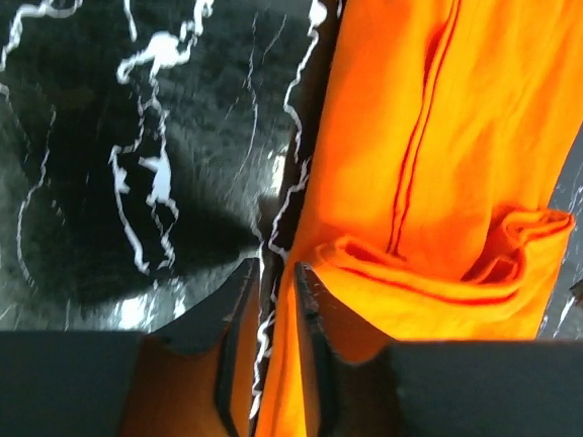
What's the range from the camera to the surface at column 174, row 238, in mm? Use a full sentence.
From where the picture was taken, the surface at column 174, row 238 is about 138 millimeters away.
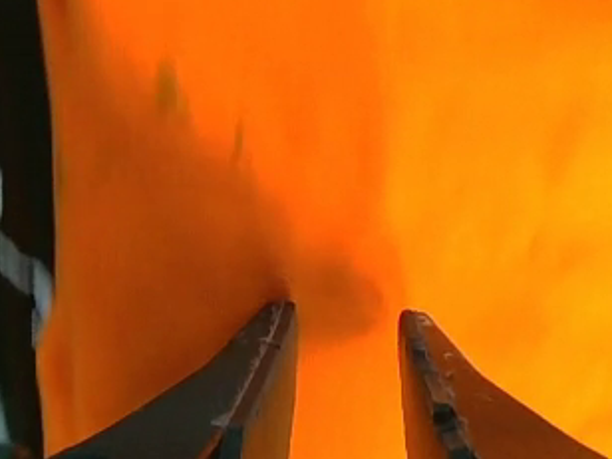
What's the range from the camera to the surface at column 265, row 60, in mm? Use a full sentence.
From where the picture was taken, the surface at column 265, row 60 is about 144 millimeters away.
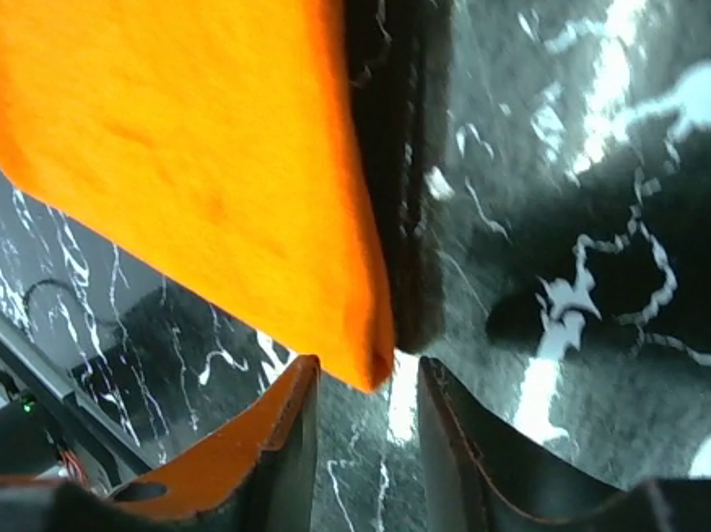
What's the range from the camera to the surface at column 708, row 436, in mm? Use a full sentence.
From where the picture was taken, the surface at column 708, row 436 is about 117 millimeters away.
